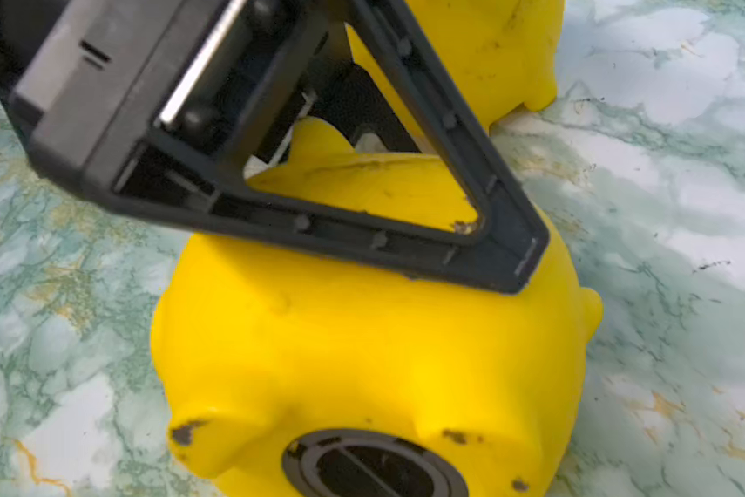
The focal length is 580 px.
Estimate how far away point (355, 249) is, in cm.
10.9
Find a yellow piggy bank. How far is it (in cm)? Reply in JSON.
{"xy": [374, 401], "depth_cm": 11.6}
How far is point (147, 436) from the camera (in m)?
0.22
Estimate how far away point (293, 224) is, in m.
0.11
